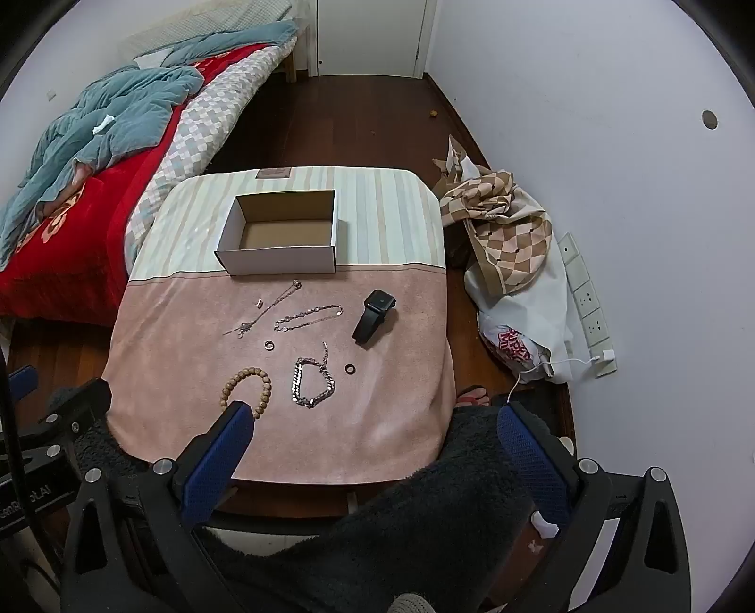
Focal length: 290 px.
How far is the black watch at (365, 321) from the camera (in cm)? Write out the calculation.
True size: about 7.8 cm
Opposite edges: (353, 339), (387, 292)
Size in the image = sqrt((387 - 353)^2 + (339 - 292)^2) = 58 px
Distance = focal length * true size / size in the image = 290 * 7.8 / 58 = 39.0 cm
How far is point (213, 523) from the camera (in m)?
0.31
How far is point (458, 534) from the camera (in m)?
0.22
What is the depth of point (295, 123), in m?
1.36
